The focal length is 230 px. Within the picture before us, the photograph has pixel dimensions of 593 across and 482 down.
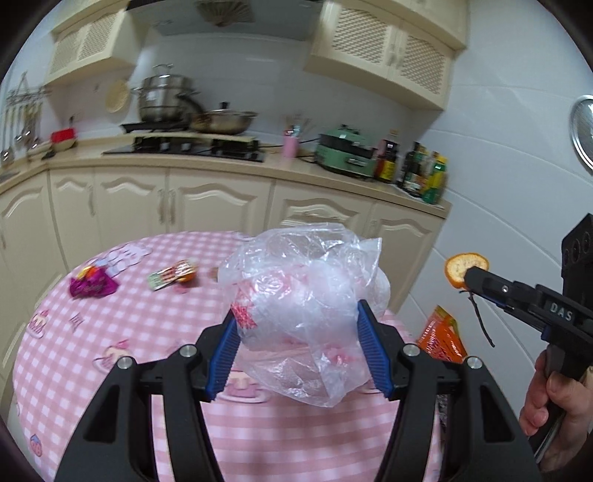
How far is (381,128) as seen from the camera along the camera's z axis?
1.217 metres

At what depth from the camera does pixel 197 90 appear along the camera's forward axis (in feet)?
3.222

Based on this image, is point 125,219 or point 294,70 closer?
point 125,219

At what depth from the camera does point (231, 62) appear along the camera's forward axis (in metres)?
0.930

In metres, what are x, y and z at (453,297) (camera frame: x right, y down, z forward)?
(0.688, 0.221, 0.830)

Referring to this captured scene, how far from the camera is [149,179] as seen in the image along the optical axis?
0.707 meters

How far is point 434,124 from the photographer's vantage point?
98.3 centimetres

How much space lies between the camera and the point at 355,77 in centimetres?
93.8

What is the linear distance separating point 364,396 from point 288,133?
116.5 cm

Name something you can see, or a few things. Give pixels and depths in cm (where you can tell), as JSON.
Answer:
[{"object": "crumpled clear plastic bag", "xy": [307, 300]}, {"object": "green appliance", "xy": [344, 154], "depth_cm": 87.7}, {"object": "peel", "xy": [463, 267], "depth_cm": 16.0}, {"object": "purple wrapper", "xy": [93, 284]}]

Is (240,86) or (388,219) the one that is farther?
(240,86)

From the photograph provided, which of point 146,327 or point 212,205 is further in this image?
point 212,205

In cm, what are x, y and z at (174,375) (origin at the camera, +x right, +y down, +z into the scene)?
(-4.1, 4.2, 5.9)

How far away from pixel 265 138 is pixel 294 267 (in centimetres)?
126.3

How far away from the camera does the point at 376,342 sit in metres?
0.082

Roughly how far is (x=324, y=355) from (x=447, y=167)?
1186mm

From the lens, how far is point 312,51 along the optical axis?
28.79 inches

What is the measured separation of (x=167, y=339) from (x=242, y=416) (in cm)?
12.3
